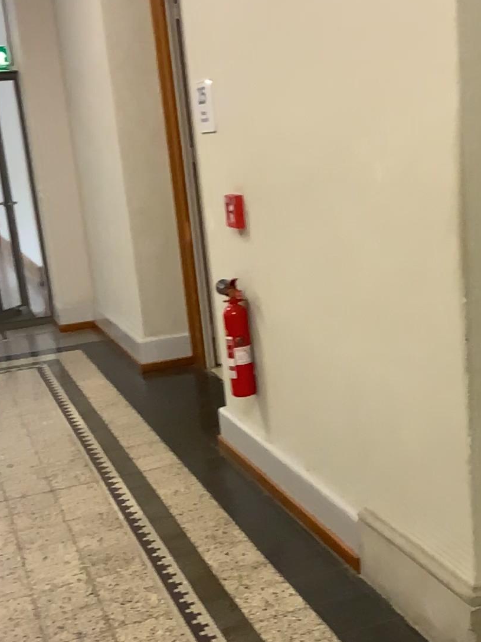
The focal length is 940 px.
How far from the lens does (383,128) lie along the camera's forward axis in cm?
261

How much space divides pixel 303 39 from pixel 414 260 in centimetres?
93

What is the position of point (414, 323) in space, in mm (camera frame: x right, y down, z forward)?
(482, 6, 2589)

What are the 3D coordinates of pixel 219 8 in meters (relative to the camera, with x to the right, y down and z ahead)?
(-0.08, -1.25, 3.84)

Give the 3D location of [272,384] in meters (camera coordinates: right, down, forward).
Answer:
(0.13, 0.26, 3.83)

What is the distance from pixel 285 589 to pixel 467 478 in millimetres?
936

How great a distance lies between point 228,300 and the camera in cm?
403

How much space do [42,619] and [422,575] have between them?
127cm

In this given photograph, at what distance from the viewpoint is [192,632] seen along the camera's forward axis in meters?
2.89

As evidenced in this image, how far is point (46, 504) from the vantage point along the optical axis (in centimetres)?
412

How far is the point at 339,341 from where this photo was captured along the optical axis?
124 inches

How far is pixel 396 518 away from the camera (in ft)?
9.42

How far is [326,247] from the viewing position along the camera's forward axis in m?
3.13

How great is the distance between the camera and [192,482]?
4208 millimetres

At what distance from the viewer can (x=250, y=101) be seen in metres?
3.61
